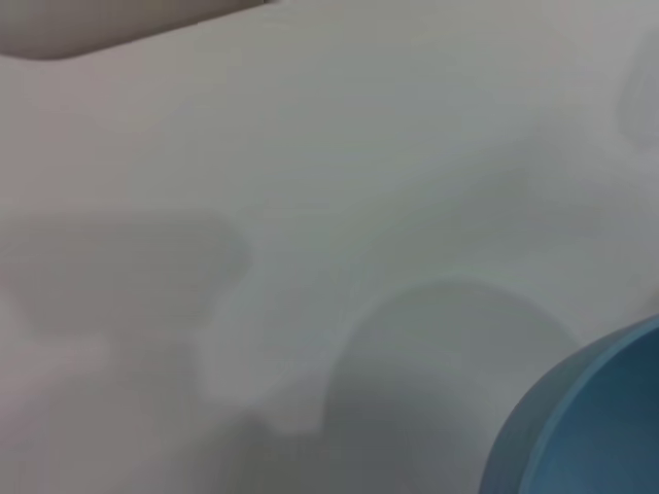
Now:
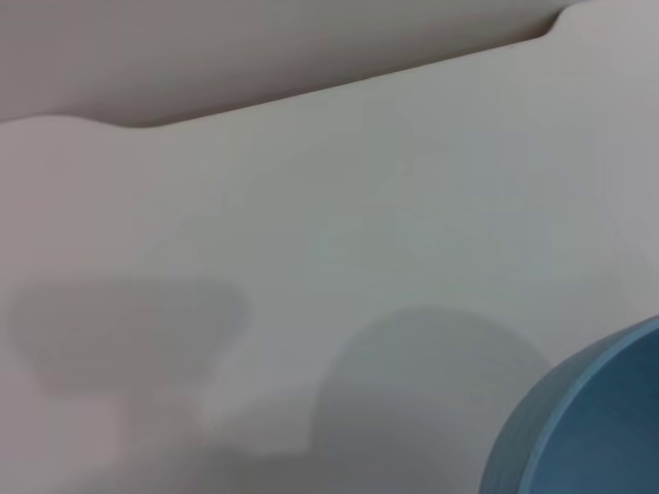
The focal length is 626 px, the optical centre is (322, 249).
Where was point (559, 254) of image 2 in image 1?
[528, 177]
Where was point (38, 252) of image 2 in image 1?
out of view
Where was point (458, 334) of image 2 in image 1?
[421, 272]
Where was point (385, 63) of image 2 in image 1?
out of view
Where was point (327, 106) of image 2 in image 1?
[268, 24]
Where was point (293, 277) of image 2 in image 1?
[237, 222]
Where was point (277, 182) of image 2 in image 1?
[214, 116]
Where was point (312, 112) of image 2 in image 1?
[250, 32]
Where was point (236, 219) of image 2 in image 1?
[169, 161]
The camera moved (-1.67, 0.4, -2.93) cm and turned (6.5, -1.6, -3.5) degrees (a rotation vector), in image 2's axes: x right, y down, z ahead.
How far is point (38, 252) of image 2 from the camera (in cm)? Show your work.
Match in image 1: out of view, so can't triangulate
Estimated depth ≈ 29.3 cm
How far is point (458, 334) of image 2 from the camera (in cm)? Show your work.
Match in image 1: (421, 272)
Lens distortion: small
With the camera's turn undone = (421, 272) rotated by (-6.5, 1.6, 3.5) degrees = (436, 351)
Shift in x = 436 - 458 = -22 px
Pixels from centre = 436 - 322 = 114 px
Depth = (focal length · move right - pixels from centre · move ahead) / shift = (626 · (-1.67) - 114 · (-2.93)) / (-22) = (-1045.42 - (-334.02)) / (-22) = -711.4 / (-22) = 32.3 cm
